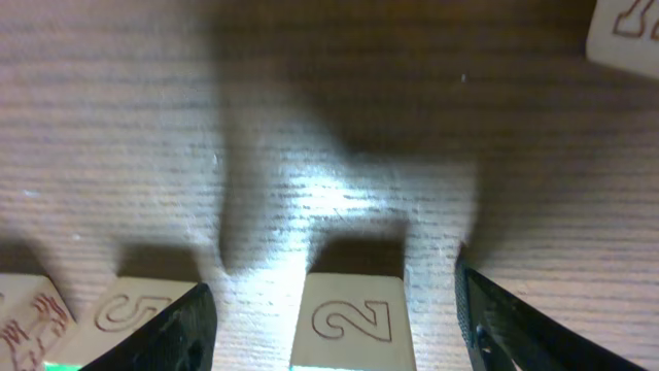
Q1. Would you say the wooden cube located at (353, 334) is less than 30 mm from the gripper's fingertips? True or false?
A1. True

